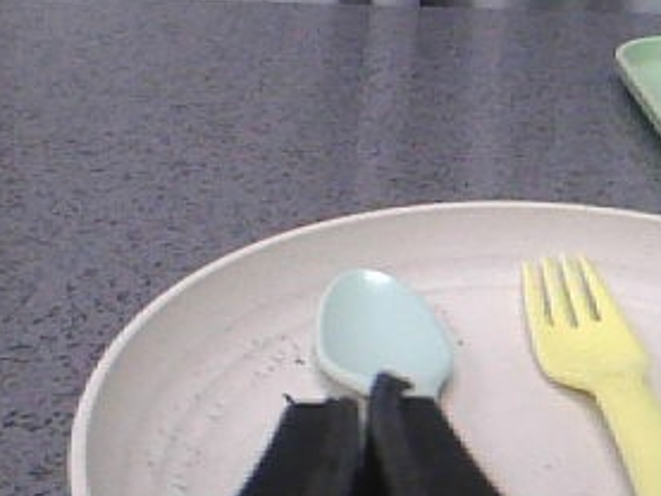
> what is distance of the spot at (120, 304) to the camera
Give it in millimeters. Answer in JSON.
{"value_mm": 328}
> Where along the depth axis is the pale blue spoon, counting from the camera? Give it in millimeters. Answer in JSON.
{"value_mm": 293}
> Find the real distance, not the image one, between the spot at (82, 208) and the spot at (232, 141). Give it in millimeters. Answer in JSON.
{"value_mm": 79}
